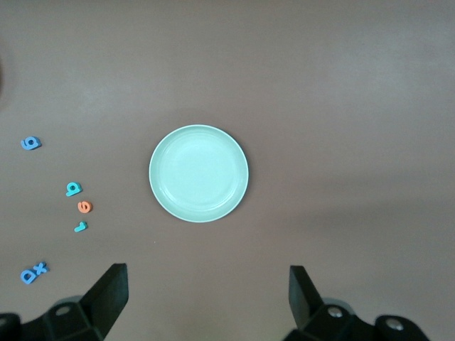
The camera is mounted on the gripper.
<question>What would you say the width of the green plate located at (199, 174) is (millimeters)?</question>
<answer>Somewhere near 201 mm.</answer>
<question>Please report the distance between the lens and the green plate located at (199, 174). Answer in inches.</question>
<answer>22.4 in.</answer>
